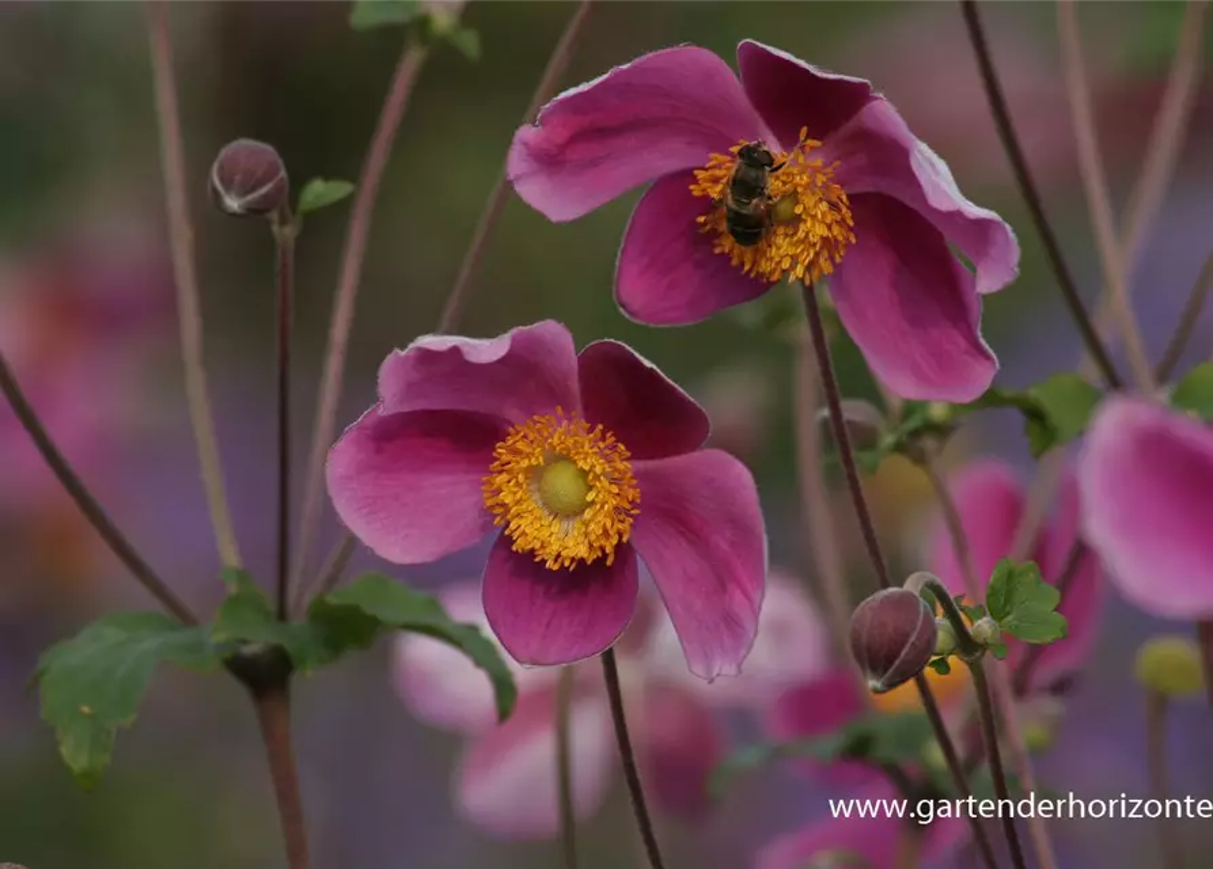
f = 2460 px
Question: I'd like to know the width of the flower bud near <893, 637>. Measure in centimetres.
Answer: 1.2 cm

Question: For a 1 cm opening, is the yellow stamen ring near <791, 216> narrow enough? Reply YES or NO.
Answer: NO

Question: Sanity check: how long is the pink petal near <629, 131> really in centimetres?
Answer: 3.1 cm

